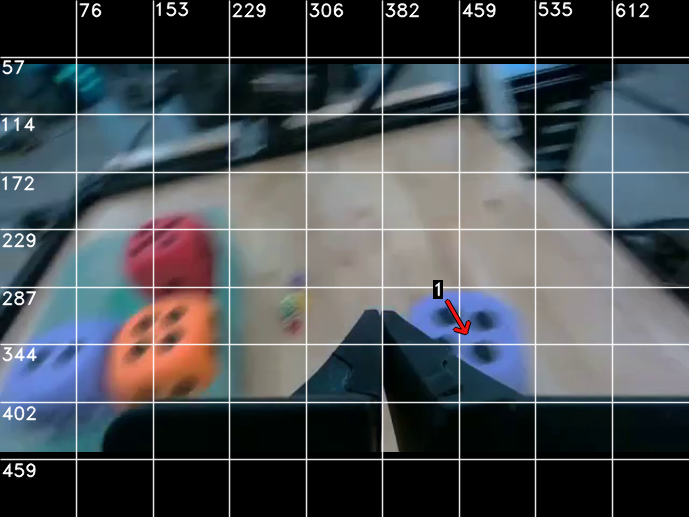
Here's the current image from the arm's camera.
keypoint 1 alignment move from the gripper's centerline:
Right: 2.7 inches and down: 2.8 inches
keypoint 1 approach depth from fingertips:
4.3 inches
